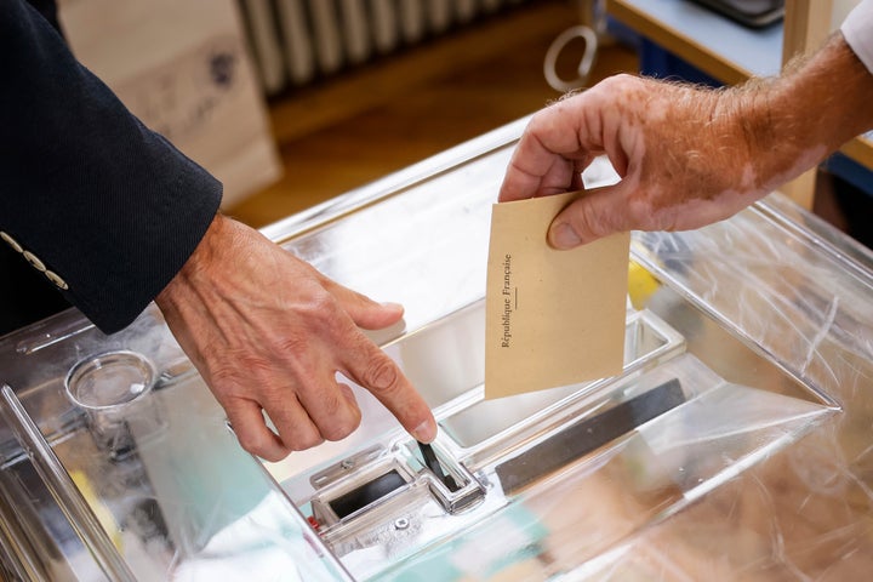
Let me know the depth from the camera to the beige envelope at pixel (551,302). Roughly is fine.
110 cm
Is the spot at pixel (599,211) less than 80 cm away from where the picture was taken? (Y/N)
N
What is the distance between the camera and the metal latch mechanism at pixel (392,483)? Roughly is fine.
114 cm
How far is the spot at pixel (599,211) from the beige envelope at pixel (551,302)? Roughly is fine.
7 cm
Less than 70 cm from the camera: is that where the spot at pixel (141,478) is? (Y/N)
N
